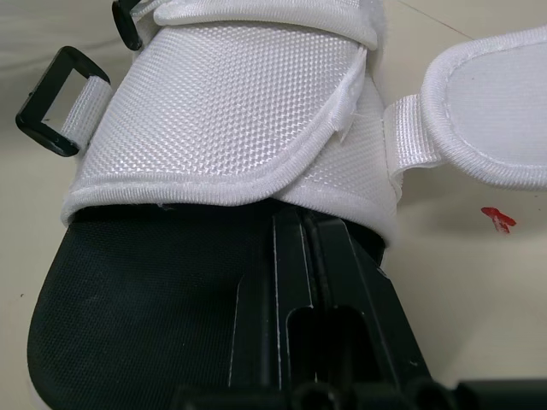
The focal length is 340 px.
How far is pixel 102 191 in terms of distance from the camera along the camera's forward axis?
89 mm

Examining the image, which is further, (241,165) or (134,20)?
(134,20)

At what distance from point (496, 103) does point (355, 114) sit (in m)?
0.04

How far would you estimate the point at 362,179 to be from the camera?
9.2cm

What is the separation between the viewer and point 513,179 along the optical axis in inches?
3.08

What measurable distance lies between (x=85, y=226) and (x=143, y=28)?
69 millimetres

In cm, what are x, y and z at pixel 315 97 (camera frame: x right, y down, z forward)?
(1.1, -3.0, 9.4)

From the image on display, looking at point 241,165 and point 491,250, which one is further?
point 491,250

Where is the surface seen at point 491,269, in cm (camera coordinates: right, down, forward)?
(7.3, 2.1, 11.2)

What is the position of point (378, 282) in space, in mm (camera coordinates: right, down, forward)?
(20, 14, 63)

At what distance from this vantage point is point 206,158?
0.273ft

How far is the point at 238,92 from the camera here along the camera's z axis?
91 mm

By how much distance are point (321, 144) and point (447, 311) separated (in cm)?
6.5

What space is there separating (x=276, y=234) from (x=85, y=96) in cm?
8.1

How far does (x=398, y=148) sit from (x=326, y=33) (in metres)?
0.04

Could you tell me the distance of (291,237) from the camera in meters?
0.07

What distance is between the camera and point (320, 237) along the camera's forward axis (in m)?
0.07

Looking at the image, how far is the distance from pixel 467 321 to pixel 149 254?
0.317ft

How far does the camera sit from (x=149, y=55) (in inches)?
4.26

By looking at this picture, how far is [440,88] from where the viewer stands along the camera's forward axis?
8.6 centimetres

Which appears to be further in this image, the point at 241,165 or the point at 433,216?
the point at 433,216
